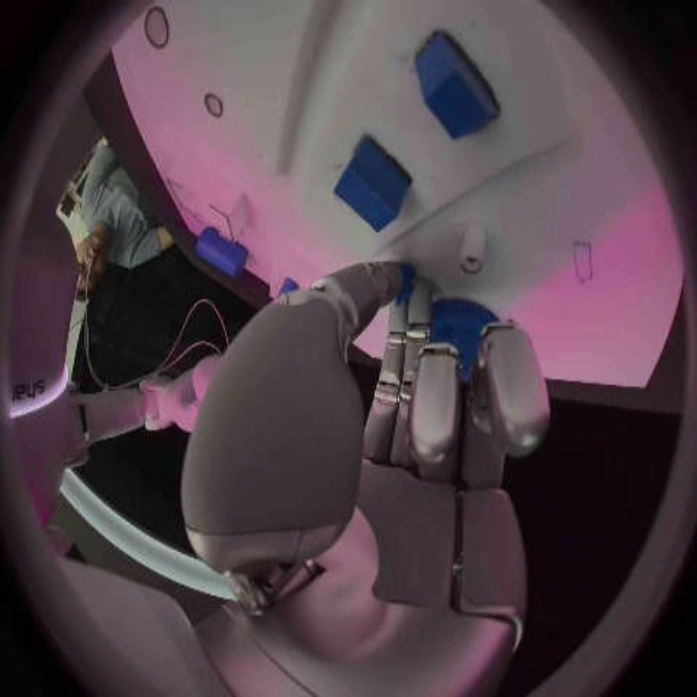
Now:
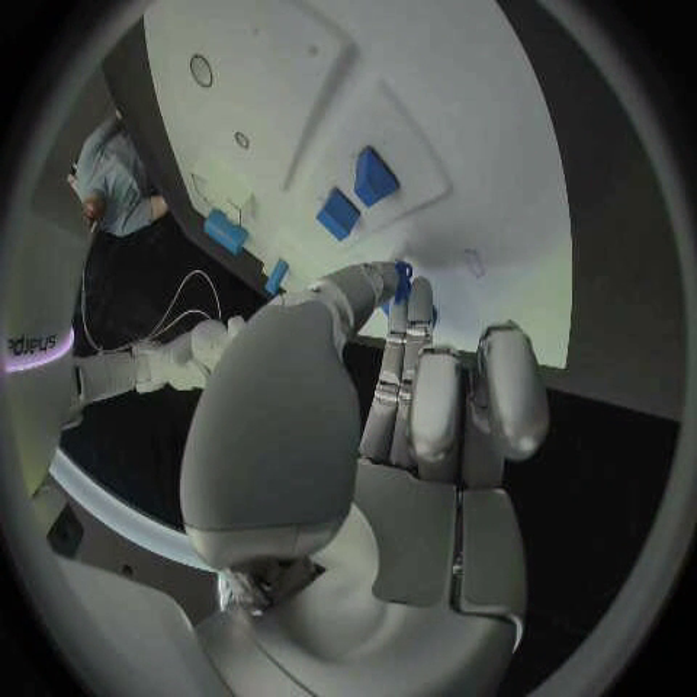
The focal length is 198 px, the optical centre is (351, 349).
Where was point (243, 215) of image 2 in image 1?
[234, 225]
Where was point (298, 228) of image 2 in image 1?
[307, 231]
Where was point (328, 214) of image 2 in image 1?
[358, 177]
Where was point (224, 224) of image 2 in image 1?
[218, 242]
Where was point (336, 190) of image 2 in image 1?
[367, 141]
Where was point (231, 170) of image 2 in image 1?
[211, 161]
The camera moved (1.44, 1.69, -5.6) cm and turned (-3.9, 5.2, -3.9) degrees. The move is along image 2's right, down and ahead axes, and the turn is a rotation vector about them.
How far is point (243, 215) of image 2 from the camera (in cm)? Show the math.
In image 1: (234, 225)
Lens distortion: too large to triangulate
Depth ≈ 17.1 cm
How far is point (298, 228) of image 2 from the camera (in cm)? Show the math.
In image 1: (307, 231)
Lens distortion: too large to triangulate
Depth ≈ 17.9 cm
